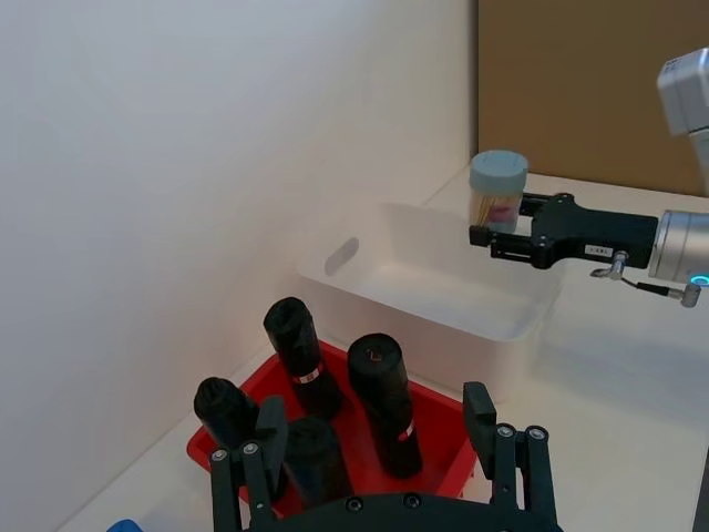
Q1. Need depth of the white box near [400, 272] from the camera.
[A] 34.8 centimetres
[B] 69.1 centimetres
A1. B

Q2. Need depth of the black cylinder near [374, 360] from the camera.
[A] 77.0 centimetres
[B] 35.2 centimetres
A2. B

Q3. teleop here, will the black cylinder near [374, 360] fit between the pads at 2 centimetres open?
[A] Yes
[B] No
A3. B

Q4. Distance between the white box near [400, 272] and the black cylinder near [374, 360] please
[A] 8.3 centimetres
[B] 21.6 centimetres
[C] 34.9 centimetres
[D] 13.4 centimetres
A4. C

